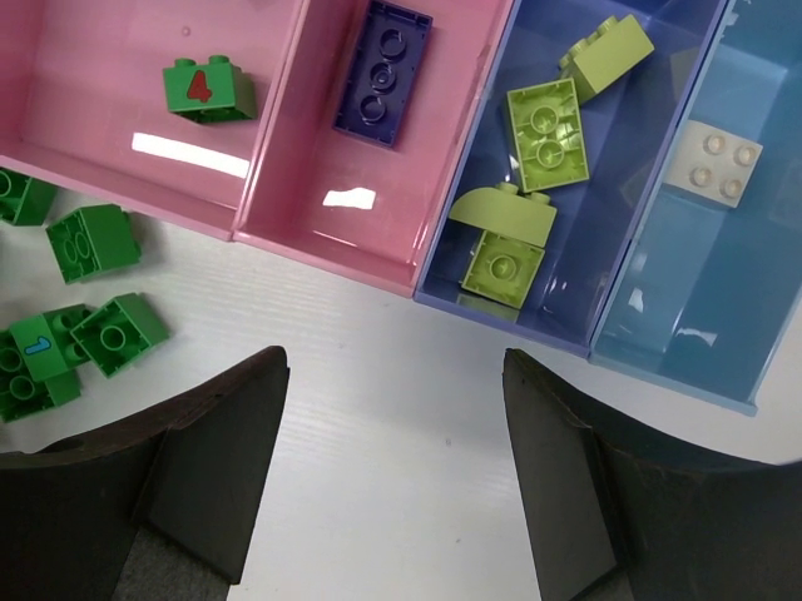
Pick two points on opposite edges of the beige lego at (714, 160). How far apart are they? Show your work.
Actual size ~ 3.1 cm
Endpoints: (701, 195), (726, 131)
Apparent size = sqrt((726 - 701)**2 + (195 - 131)**2) = 69 px
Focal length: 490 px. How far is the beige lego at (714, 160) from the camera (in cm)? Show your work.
Depth = focal length * actual size / apparent size = 490 * 3.1 / 69 = 22.0 cm
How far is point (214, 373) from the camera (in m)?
0.275
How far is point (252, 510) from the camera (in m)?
0.118
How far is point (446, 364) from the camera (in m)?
0.273
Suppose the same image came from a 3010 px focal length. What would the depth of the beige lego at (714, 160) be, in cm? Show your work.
Depth = focal length * actual size / apparent size = 3010 * 3.1 / 69 = 135.2 cm
